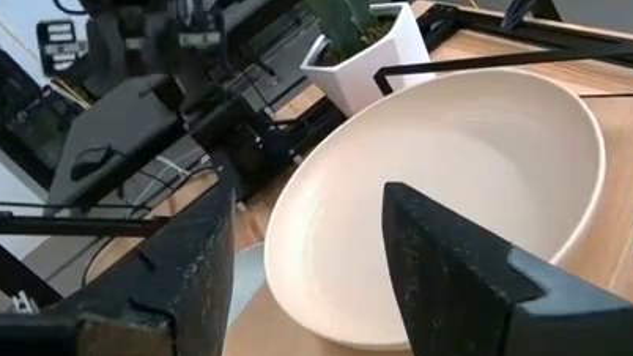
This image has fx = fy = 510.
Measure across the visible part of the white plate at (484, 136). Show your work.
Physical size ≈ 17.9 cm
Edges: (272, 288), (592, 117)
Apparent size = √((592 - 272)² + (288 - 117)²) = 363 px
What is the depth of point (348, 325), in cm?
24.3
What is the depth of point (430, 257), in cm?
8.0
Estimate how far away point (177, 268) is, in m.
0.068
